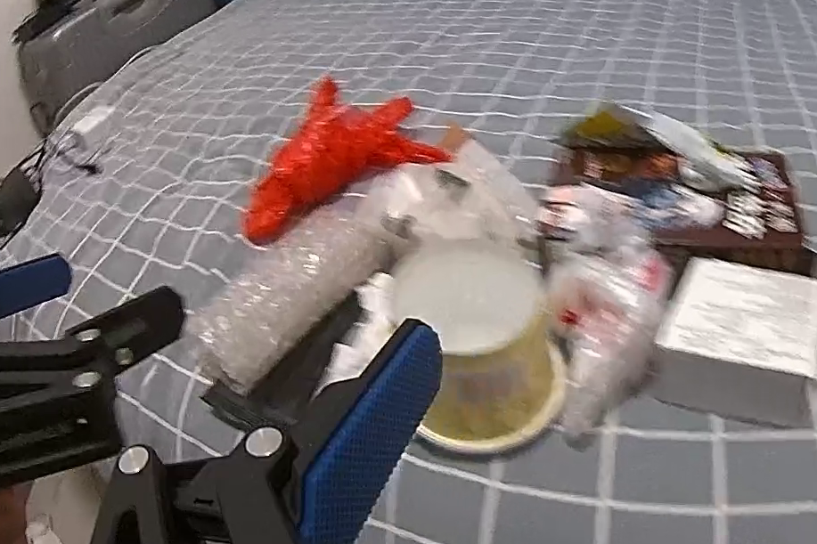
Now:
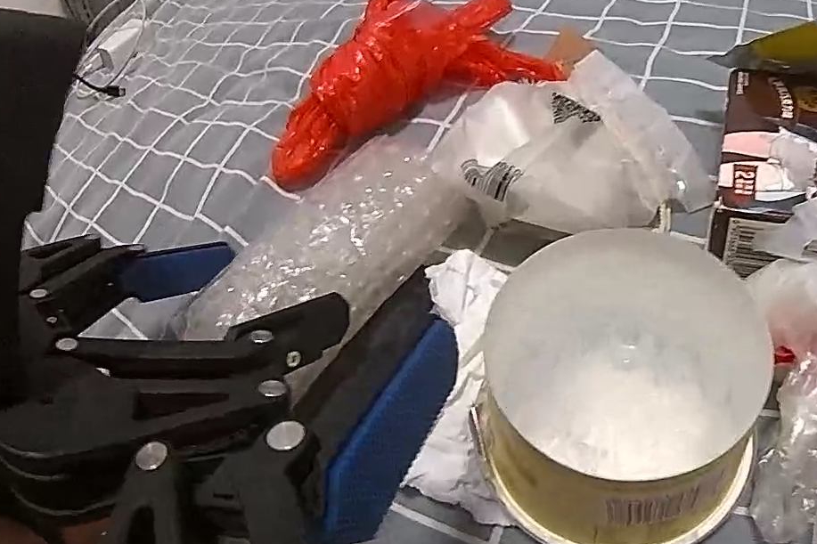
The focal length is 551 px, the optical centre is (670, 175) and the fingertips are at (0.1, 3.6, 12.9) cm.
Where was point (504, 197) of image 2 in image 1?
[407, 236]
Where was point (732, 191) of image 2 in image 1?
[548, 225]
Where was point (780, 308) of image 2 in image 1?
[565, 288]
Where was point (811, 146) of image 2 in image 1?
[602, 193]
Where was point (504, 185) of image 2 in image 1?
[406, 228]
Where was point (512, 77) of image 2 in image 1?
[414, 160]
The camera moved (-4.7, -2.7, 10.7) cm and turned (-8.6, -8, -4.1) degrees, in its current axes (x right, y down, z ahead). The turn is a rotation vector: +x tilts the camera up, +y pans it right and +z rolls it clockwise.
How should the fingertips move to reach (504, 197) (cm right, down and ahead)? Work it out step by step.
Match in image 1: (407, 236)
Lens distortion: too large to triangulate
Estimated depth ≈ 19.7 cm
Right of the camera ≈ -6.1 cm
Down from the camera ≈ 0.8 cm
Offset = (right, down, depth) − fingertips = (-6.1, 0.8, 19.7) − (0.1, 3.6, 12.9) = (-6.2, -2.8, 6.8) cm
Between the fingers? no
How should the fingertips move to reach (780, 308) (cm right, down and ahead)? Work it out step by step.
Match in image 1: (565, 288)
Lens distortion: small
With the camera's turn undone = (565, 288) rotated by (8.6, 8, 4.1) degrees = (640, 198)
Parallax in x = 640 − 780 = -140 px
Pixels from centre = 640 − 670 = -30 px
Depth = (focal length × move right − pixels from centre × move ahead) ÷ parallax = (551 × (-4.7) − (-30) × 10.7) ÷ (-140) = (-2589.7 − (-321)) ÷ (-140) = -2268.7 ÷ (-140) = 16.2 cm
Right of the camera ≈ 3.3 cm
Down from the camera ≈ 4.1 cm
Offset = (right, down, depth) − fingertips = (3.3, 4.1, 16.2) − (0.1, 3.6, 12.9) = (3.2, 0.5, 3.3) cm
Between the fingers? no
